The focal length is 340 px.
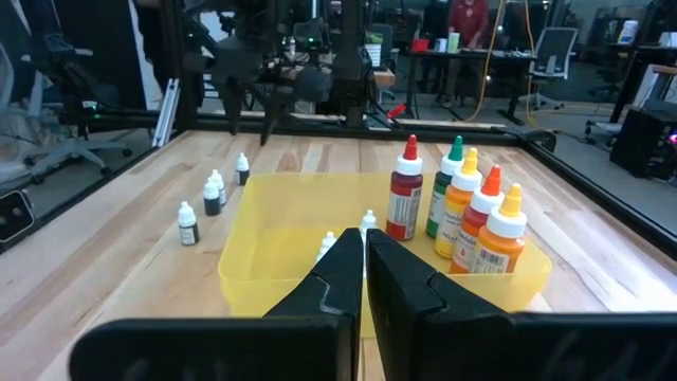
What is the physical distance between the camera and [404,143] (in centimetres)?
73.3

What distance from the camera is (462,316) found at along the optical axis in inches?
2.23

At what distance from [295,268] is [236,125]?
0.230m

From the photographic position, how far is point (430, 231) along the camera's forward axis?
40.5 cm

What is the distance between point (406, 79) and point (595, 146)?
7.519ft

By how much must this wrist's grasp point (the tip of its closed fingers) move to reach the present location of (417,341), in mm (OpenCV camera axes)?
(5, 10, -45)

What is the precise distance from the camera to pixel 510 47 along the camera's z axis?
13.644ft

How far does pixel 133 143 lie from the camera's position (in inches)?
114.13

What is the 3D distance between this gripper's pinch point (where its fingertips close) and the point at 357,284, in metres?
0.039

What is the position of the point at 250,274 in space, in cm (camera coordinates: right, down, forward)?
(-8.4, 8.4, 33.8)

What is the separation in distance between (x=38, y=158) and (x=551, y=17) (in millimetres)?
5451

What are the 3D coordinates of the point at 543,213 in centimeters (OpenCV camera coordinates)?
(29.0, 3.4, 47.7)

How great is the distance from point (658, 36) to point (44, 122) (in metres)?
5.619

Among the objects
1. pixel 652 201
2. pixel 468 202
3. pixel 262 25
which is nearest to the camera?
pixel 468 202

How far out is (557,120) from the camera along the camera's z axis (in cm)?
471.3

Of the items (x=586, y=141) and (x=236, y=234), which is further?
(x=586, y=141)

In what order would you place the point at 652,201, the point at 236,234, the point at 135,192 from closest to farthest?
1. the point at 236,234
2. the point at 135,192
3. the point at 652,201

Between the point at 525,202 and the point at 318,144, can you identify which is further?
the point at 318,144

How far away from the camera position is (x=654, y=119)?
2799 mm

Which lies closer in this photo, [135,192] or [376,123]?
[135,192]

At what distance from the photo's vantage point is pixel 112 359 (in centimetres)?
3.6

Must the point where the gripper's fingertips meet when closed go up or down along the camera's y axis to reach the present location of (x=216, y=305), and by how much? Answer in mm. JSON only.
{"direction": "down", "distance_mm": 83}

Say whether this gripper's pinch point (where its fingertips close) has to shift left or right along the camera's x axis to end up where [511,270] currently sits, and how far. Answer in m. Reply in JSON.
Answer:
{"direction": "right", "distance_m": 0.129}

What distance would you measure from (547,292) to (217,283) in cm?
31.8

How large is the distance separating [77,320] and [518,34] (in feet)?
16.198

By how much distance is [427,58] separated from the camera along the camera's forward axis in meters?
4.394

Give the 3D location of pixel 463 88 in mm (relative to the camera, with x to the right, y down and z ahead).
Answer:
(1729, -1354, 4633)
